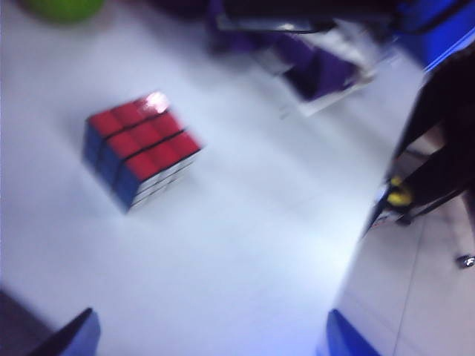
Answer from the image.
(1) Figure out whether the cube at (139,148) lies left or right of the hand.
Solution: Left
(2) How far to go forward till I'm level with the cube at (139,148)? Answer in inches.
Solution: 5.6 inches
